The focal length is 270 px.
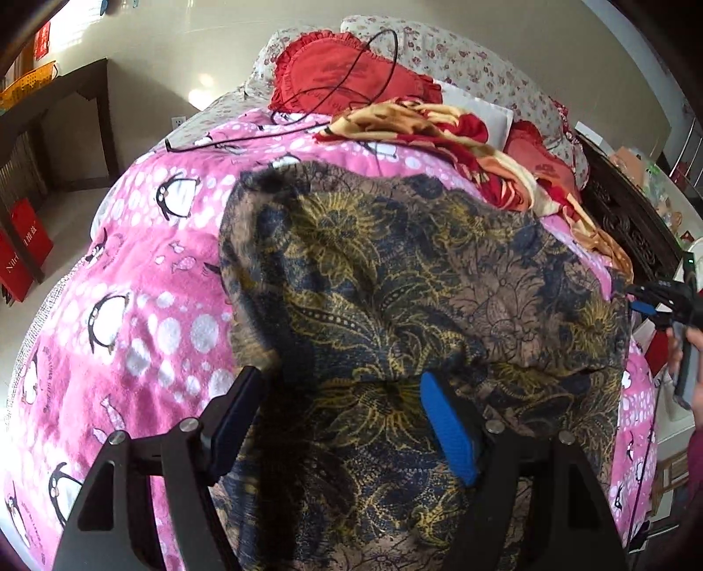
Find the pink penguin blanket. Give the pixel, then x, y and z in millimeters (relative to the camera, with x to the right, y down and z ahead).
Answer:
(145, 281), at (-139, -14, 156)

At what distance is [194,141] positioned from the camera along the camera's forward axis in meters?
0.375

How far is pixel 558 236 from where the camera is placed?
300 millimetres

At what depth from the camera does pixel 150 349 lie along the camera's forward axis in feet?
0.440

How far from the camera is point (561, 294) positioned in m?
0.221

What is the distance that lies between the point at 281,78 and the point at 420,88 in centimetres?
37.2

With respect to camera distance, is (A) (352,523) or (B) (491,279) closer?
(A) (352,523)

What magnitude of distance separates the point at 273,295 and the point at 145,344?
0.090 m

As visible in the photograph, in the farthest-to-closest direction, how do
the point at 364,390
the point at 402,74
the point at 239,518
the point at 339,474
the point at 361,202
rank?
the point at 402,74 > the point at 361,202 > the point at 364,390 > the point at 339,474 > the point at 239,518

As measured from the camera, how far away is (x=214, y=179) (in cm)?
21.5

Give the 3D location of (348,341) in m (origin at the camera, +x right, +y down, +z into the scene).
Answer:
(0.005, 0.025, 0.160)

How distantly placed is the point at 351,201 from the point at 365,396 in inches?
5.43

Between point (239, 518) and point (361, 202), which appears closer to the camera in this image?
point (239, 518)

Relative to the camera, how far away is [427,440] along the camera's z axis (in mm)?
144

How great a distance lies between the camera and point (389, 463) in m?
0.138

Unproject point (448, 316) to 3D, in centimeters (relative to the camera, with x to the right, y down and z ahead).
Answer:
(7.9, 1.2, 18.5)

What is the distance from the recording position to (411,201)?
204 mm

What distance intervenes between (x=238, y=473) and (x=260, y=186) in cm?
18.6
